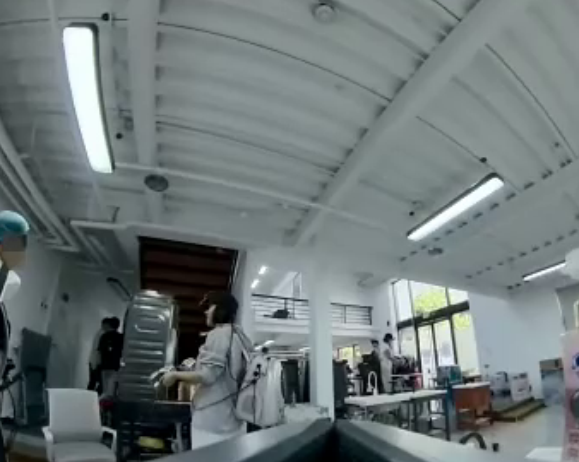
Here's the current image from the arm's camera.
distance camera point [459, 346]
Use meters. Just the number.
4.24
In this image, is point [549, 255] over 7 metres away from the camera?
no
how far is it point [131, 452] to point [549, 255]
Use meters. Just the number.
6.74
